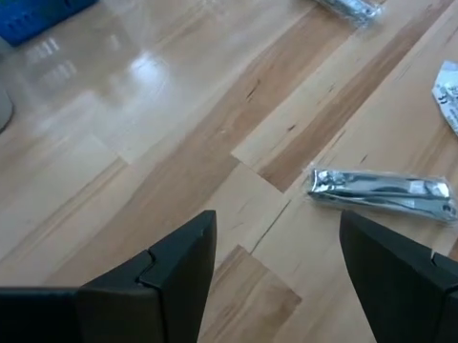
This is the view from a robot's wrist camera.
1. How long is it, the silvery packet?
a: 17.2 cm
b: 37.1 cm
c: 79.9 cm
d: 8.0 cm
d
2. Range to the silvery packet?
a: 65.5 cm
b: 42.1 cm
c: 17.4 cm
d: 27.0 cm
c
